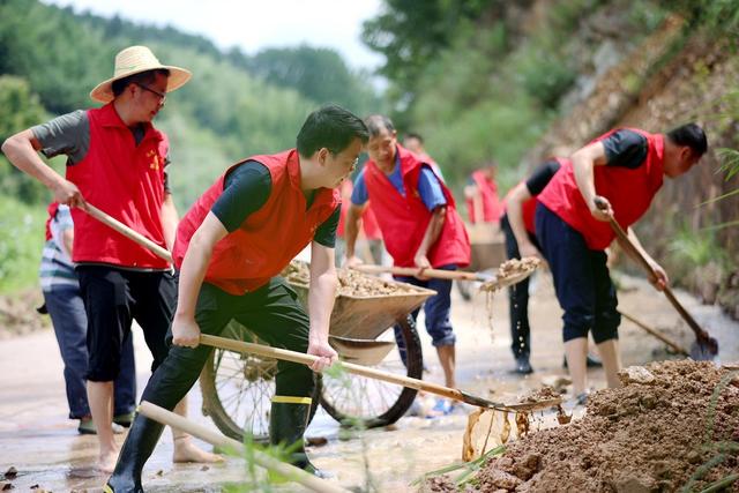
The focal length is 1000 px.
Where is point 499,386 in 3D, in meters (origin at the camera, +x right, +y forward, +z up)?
(0.89, 6.83, -0.95)

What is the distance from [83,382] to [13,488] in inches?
53.8

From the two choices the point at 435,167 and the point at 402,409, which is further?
the point at 435,167

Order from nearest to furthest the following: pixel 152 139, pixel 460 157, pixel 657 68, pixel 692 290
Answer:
1. pixel 152 139
2. pixel 692 290
3. pixel 657 68
4. pixel 460 157

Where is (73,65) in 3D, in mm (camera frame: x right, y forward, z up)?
(-9310, 31484, 5699)

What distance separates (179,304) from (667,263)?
7.37 meters

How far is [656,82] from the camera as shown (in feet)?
42.3

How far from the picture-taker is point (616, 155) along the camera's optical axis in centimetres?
554

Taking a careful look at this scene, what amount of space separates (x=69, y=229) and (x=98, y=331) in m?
1.26

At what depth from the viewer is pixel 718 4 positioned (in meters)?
7.06

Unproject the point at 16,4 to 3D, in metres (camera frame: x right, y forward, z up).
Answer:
(-10.66, 30.28, 7.33)

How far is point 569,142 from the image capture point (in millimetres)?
15328

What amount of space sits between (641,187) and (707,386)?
194 centimetres

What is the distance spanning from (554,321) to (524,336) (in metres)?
2.98

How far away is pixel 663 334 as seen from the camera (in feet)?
24.1

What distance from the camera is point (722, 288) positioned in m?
7.89

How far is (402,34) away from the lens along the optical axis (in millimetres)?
35375

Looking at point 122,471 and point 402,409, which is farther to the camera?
point 402,409

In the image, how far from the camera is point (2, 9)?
29.3 m

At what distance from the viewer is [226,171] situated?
12.6 ft

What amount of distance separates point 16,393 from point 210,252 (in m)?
4.02

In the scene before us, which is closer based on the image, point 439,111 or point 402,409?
point 402,409

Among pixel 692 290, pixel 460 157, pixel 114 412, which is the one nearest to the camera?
pixel 114 412
